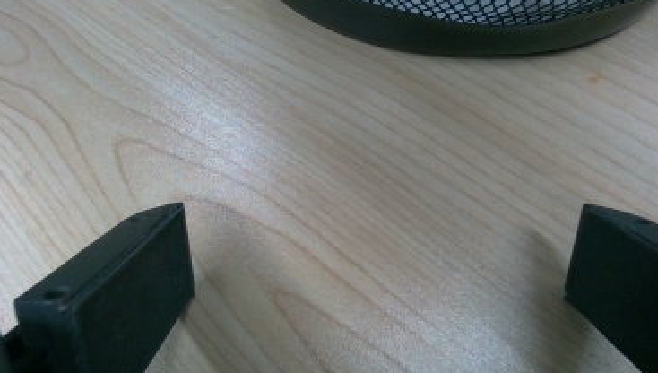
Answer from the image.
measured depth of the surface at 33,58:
0.14 metres.
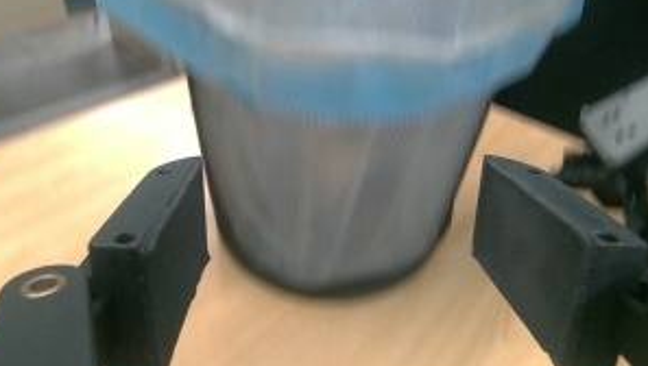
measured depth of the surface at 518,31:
0.23 metres.
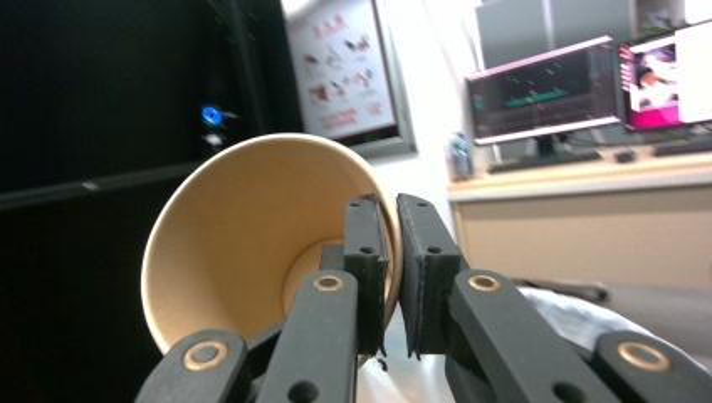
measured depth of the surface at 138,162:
1.46 metres.
